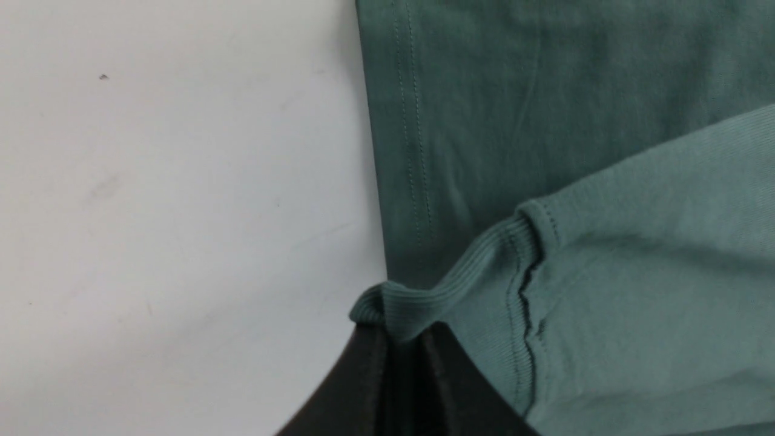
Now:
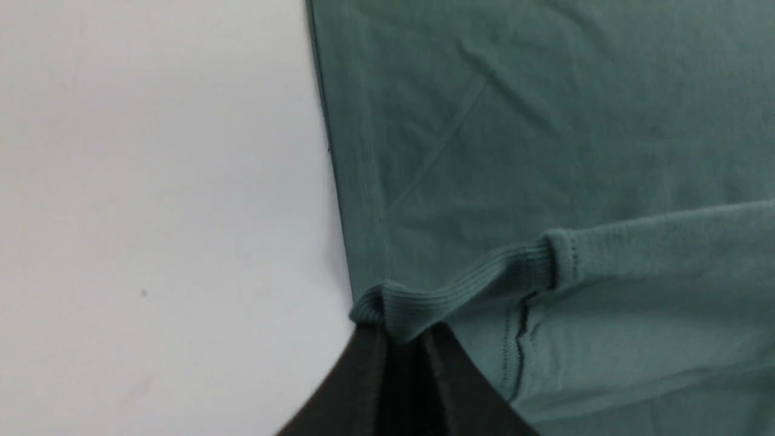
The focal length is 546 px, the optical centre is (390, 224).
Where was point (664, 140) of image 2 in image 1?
out of view
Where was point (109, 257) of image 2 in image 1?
[60, 34]
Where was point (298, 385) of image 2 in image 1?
[297, 204]
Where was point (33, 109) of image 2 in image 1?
out of view
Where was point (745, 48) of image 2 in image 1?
out of view
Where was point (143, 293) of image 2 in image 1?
[103, 82]
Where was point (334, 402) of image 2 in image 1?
on the gripper
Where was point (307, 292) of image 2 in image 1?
[309, 89]
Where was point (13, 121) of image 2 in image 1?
out of view
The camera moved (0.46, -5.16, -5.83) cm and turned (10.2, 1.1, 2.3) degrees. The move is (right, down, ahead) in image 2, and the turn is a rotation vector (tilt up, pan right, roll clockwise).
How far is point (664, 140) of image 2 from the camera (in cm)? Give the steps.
Match in image 1: out of view, so can't triangulate
Estimated depth ~ 31.1 cm
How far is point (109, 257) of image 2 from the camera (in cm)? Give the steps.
Match in image 1: (60, 34)
Lens distortion: small
Corrected for the turn = (60, 34) rotated by (-10.2, -1.1, -2.3) degrees = (55, 149)
Parallax in y = 149 - 257 = -108 px
Pixels from centre = 149 - 224 = -75 px
Depth = (focal length * move down - pixels from centre * move ahead) / parallax = (546 * (-5.16) - (-75) * (-5.83)) / (-108) = (-2817.36 - 437.25) / (-108) = -3254.61 / (-108) = 30.1 cm
